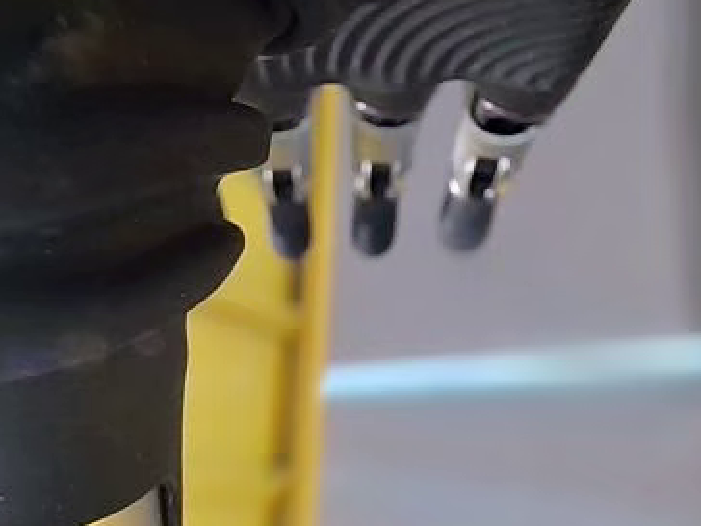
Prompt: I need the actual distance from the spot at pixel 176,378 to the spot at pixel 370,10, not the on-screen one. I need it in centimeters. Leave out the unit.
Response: 6.0

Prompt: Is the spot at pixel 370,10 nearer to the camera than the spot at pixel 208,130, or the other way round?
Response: spot at pixel 208,130

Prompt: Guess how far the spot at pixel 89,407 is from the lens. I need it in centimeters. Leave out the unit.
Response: 6.4

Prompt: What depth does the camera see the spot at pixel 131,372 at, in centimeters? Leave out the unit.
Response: 6.7

